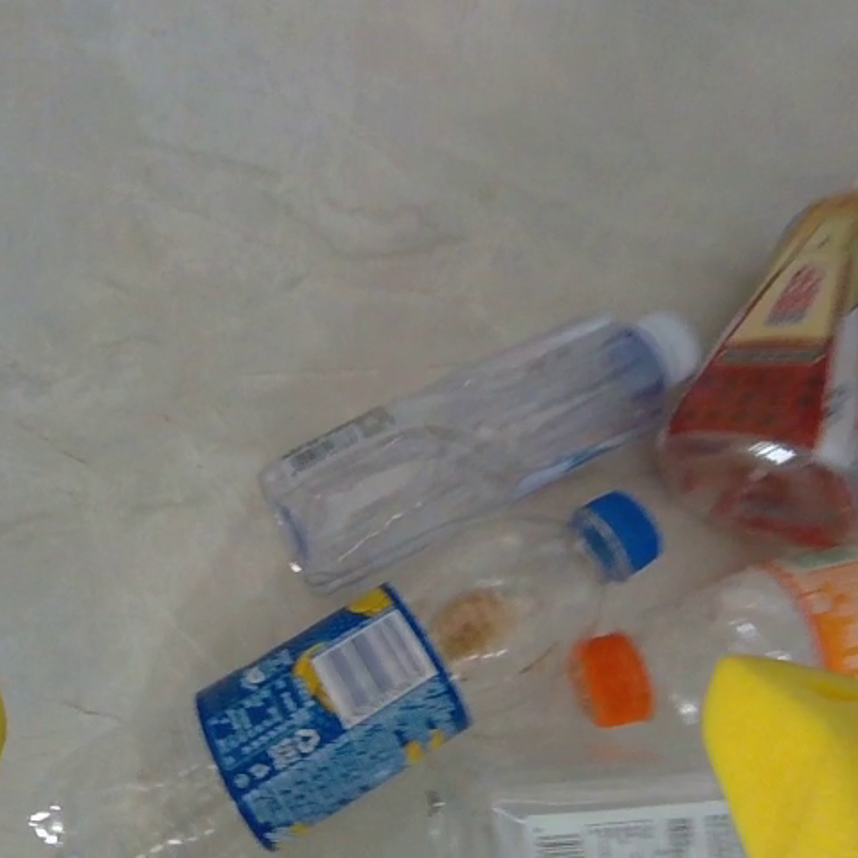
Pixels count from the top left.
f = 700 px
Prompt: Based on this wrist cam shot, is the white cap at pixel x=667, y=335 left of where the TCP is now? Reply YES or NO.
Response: NO.

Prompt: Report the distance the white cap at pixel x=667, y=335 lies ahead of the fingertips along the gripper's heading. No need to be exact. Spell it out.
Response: One hundred ninety-eight millimetres.

